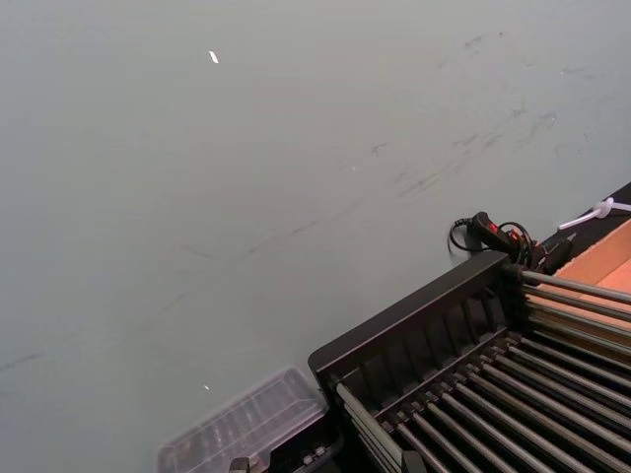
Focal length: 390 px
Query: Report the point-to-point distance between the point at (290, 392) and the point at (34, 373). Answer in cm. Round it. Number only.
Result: 25
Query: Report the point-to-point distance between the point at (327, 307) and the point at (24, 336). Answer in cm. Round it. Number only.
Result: 30
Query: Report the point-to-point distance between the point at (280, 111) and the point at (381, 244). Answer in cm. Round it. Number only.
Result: 19
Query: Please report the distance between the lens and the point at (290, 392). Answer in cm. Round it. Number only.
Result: 42
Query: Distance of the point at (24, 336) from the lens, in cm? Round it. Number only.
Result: 36
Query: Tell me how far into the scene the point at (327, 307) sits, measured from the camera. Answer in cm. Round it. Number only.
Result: 45
